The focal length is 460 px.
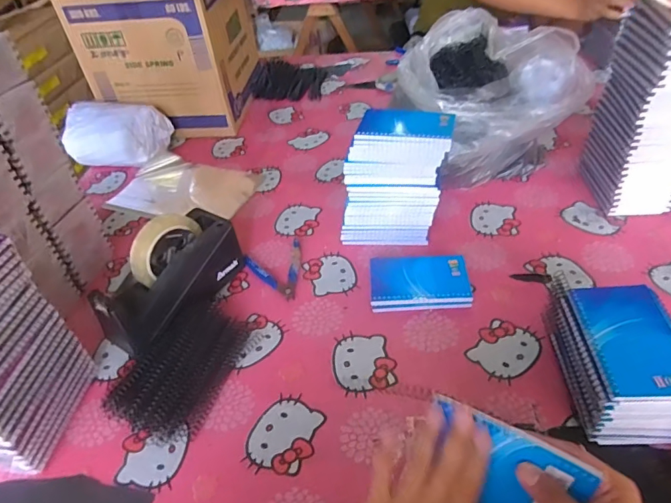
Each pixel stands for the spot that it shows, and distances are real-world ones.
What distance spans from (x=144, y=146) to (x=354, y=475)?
2.424ft

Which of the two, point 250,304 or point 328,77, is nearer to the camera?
point 250,304

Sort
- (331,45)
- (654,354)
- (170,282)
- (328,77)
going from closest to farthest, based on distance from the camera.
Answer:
(654,354) → (170,282) → (328,77) → (331,45)

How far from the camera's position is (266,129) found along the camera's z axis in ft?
3.41

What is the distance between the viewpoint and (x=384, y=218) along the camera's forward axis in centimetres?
69.9

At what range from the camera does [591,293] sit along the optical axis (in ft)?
1.62

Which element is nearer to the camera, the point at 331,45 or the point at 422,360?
the point at 422,360

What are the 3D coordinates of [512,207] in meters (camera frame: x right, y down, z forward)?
(0.292, -0.072, 0.761)

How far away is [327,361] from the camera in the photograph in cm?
57.4

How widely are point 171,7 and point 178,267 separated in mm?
536

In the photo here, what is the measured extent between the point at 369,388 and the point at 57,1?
0.93 m

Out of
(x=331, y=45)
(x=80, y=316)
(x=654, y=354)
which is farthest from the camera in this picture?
(x=331, y=45)

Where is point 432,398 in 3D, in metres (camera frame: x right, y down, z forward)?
(0.082, 0.123, 0.389)

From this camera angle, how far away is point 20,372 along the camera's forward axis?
18.65 inches

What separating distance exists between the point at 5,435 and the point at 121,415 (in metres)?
0.11

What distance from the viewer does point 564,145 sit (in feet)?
2.89

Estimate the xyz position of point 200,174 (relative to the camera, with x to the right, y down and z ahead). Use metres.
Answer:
(-0.284, -0.160, 0.971)

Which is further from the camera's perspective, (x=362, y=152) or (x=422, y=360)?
(x=362, y=152)

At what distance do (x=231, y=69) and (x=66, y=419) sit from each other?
75.5 centimetres

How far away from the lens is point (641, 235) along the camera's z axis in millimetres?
692

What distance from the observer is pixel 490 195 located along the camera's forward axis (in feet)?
2.59

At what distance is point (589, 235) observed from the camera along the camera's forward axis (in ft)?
2.29

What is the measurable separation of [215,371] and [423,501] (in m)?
0.30
